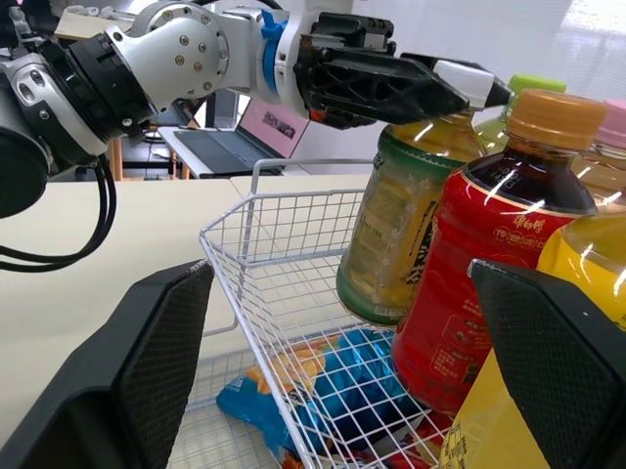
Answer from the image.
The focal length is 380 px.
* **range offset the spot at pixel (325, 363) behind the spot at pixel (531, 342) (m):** 0.19
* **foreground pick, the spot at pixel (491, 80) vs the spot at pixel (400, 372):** spot at pixel (491, 80)
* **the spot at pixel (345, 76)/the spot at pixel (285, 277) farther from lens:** spot at pixel (285, 277)
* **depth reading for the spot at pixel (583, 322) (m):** 0.07
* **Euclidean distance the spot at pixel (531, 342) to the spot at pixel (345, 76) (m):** 0.15
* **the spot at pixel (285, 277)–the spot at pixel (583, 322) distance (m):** 0.45
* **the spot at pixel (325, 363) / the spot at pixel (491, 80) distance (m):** 0.20
